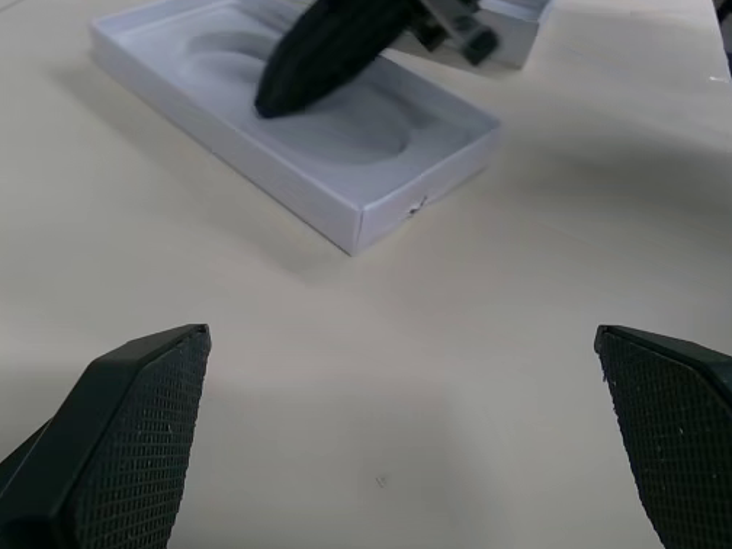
how far apart the insert at x=301, y=118 and the spot at pixel x=269, y=148
Looks like 4.3 centimeters.

need distance the spot at pixel x=93, y=400 to the spot at pixel x=323, y=45
Best guess: 19.7 centimeters.

Figure out whether the spot at pixel x=156, y=373 or the spot at pixel x=215, y=176 is nearer the camera.
The spot at pixel x=156, y=373 is closest.

Verify: the insert at x=301, y=118 has smaller depth from the camera than the spot at pixel x=269, y=148.
no

How far is the spot at pixel x=273, y=291 from me, looking through this camera?
The depth is 18.2 centimeters.

